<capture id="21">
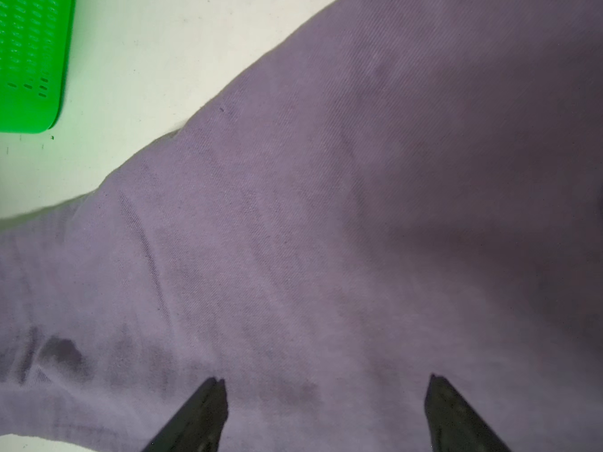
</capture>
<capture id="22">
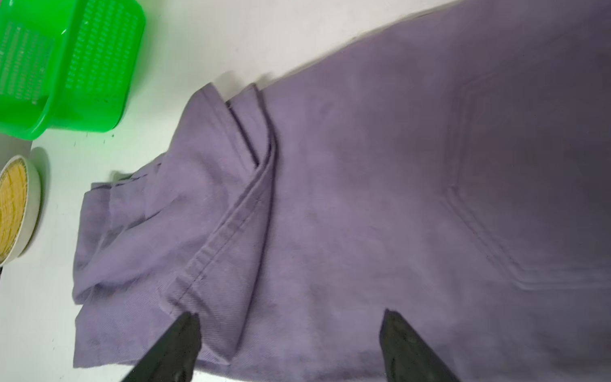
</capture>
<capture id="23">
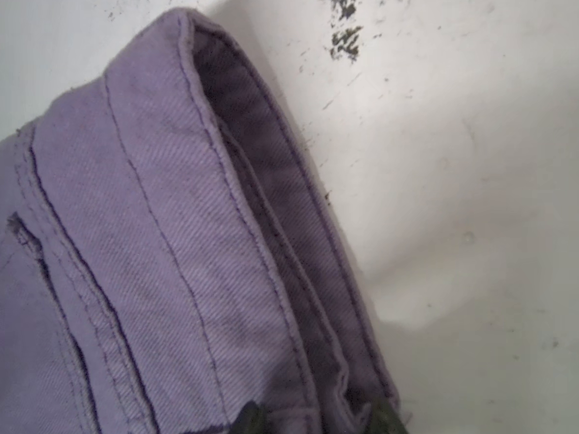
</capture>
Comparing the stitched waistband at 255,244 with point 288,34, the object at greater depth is point 288,34.
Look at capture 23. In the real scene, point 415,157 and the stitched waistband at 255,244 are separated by 59 mm, point to point.
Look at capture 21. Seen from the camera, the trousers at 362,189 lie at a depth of 159 mm.
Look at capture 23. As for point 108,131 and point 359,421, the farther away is point 108,131.
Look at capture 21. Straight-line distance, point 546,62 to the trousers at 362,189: 95 mm.
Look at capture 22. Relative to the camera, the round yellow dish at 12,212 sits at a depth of 502 mm.
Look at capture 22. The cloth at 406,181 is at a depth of 202 mm.
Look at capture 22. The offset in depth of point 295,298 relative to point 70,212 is -201 mm.
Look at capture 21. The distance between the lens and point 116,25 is 298 mm.
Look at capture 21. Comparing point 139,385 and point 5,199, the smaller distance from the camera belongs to point 139,385.
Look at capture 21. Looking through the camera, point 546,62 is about 120 mm away.
